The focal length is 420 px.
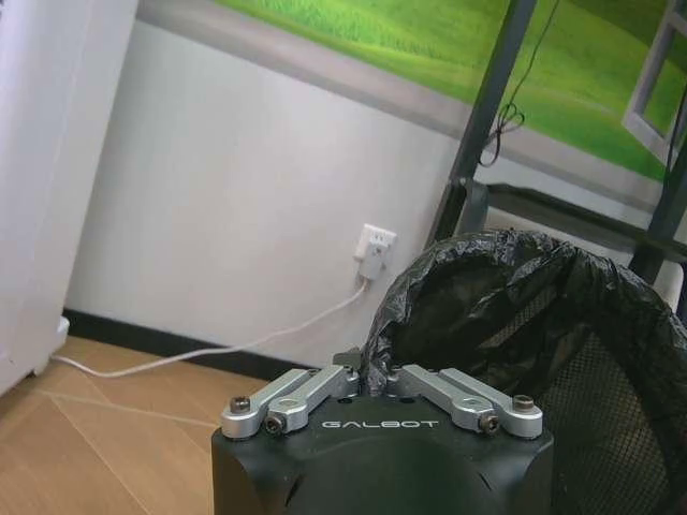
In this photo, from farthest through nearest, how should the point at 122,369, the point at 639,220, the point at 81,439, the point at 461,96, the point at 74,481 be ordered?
the point at 639,220, the point at 461,96, the point at 122,369, the point at 81,439, the point at 74,481

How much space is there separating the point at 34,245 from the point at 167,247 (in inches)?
14.89

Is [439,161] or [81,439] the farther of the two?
[439,161]

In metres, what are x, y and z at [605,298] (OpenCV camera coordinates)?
(0.155, 0.020, 0.249)

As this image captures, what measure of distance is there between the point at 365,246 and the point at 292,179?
8.98 inches

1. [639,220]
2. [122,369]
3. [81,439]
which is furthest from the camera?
[639,220]

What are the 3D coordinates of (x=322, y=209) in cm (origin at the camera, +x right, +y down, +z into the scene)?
(-5.2, -12.6, 98.3)

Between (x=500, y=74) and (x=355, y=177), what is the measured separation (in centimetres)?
37.0

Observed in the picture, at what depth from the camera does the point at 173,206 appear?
3.044 ft

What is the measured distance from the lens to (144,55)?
863 millimetres

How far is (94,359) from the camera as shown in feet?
2.85

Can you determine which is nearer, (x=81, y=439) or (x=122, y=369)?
(x=81, y=439)

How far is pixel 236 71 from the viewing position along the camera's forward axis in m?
0.90

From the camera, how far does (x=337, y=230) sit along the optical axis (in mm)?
997

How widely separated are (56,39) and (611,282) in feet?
1.95

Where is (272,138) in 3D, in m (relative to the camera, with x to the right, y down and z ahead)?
(-0.161, -0.278, 0.936)

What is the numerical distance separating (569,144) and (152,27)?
0.99 metres

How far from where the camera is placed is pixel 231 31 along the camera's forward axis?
0.88 metres

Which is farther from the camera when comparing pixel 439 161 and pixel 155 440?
pixel 439 161

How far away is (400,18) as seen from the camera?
93.3 centimetres

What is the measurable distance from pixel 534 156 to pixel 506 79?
25.1 cm

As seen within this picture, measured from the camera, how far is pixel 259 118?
92.3 cm

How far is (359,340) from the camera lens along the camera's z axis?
1.05 meters
